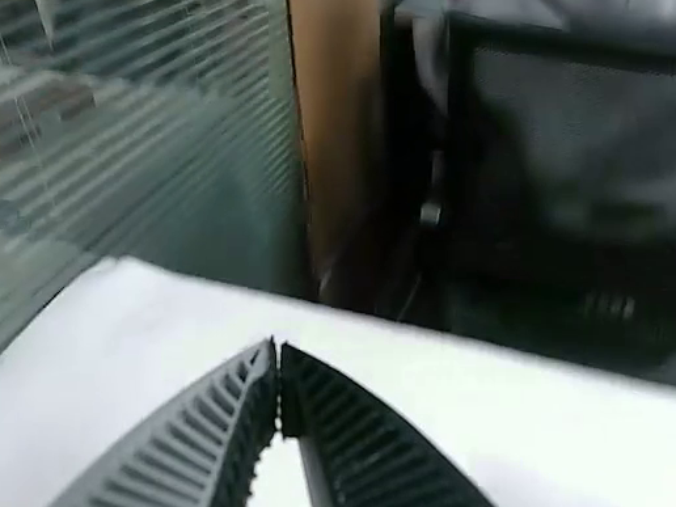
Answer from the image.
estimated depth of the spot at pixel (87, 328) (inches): 20.6
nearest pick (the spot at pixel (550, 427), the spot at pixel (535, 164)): spot at pixel (550, 427)
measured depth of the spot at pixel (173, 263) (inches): 27.7
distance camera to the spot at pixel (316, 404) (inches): 4.1
